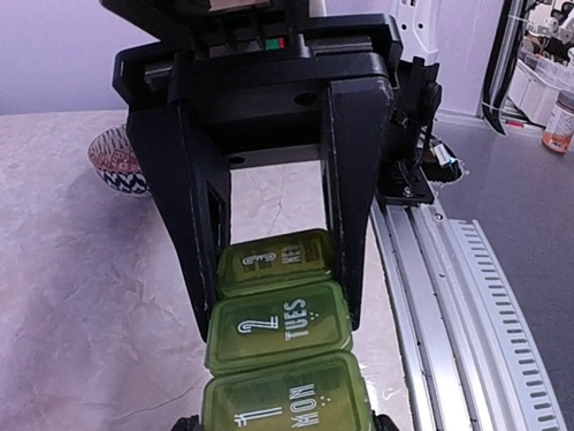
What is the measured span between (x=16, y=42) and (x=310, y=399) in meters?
0.81

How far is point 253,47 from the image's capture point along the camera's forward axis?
0.12 metres

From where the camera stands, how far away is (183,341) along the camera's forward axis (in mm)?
291

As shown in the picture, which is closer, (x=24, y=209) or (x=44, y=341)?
(x=44, y=341)

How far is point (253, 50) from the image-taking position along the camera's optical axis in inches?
4.79

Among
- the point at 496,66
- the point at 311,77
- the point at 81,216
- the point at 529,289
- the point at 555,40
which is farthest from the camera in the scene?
the point at 555,40

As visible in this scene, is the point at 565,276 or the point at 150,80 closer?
the point at 150,80

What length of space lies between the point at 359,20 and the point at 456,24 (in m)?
0.62

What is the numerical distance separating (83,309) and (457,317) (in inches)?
12.59

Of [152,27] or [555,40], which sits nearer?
[152,27]

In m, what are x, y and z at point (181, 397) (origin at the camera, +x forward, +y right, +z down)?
(0.255, -0.073, 0.125)

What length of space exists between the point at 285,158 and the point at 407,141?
349 millimetres

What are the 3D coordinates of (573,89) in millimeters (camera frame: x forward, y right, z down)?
(644, 569, -256)

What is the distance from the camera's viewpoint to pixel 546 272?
0.38 m

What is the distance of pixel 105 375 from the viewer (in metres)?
0.26

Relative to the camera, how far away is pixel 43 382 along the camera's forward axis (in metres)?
0.24

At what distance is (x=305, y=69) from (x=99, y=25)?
2.121 ft

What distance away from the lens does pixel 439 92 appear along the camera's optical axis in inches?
16.97

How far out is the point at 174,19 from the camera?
8.0cm

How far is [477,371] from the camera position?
0.28 m

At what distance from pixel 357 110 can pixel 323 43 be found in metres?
0.03

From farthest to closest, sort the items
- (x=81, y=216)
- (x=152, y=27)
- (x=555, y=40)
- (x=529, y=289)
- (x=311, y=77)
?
(x=555, y=40) > (x=81, y=216) > (x=529, y=289) > (x=311, y=77) > (x=152, y=27)

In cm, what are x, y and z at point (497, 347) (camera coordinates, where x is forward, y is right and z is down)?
(30.0, 17.9, 10.9)
